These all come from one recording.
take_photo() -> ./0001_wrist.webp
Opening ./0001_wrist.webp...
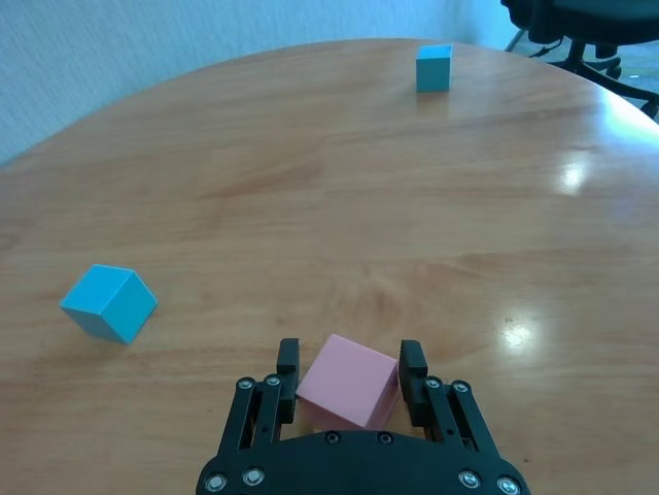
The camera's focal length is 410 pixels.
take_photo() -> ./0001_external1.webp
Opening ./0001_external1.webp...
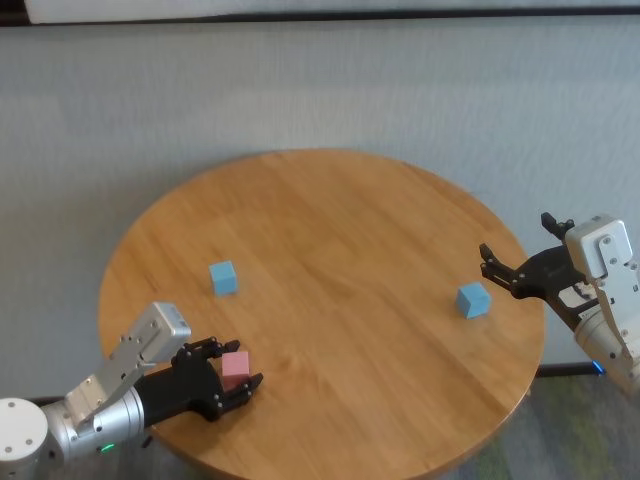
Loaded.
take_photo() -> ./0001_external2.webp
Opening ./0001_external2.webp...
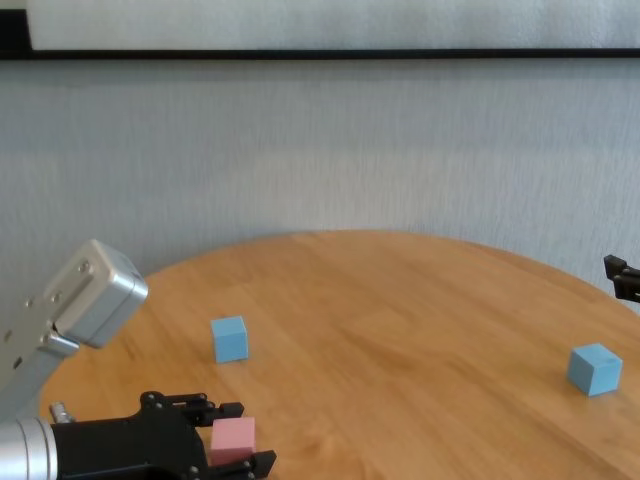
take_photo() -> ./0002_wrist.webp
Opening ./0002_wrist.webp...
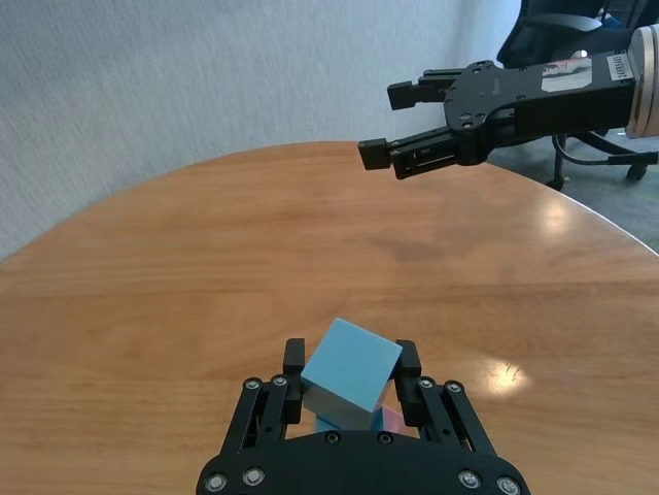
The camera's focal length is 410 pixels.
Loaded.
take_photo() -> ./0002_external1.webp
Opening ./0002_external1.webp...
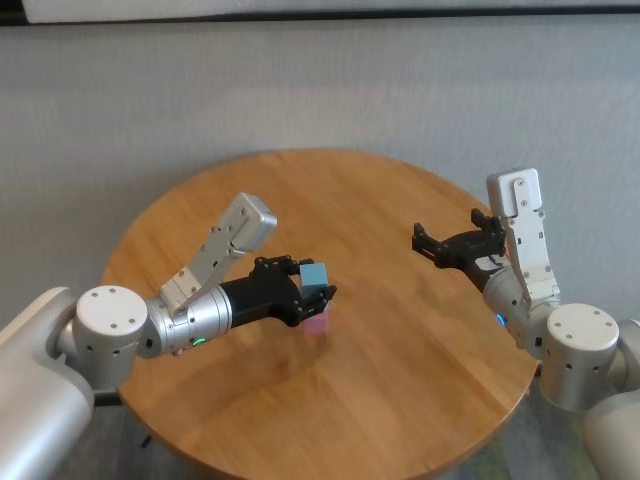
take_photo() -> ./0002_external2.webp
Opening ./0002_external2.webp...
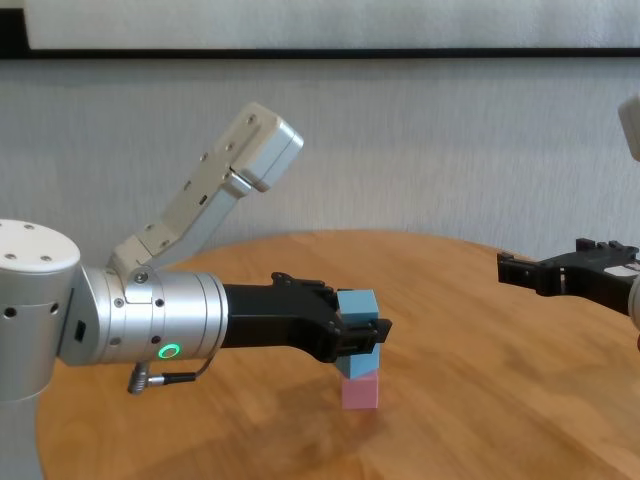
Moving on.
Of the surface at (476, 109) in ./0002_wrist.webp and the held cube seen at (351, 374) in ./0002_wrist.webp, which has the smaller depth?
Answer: The held cube seen at (351, 374) in ./0002_wrist.webp.
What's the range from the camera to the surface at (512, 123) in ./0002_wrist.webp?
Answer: 230 millimetres.
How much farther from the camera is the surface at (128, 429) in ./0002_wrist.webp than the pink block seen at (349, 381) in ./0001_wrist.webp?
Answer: 88 millimetres.
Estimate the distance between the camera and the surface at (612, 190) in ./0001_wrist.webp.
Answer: 245 millimetres.
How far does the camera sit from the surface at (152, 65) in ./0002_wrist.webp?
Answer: 456 millimetres.
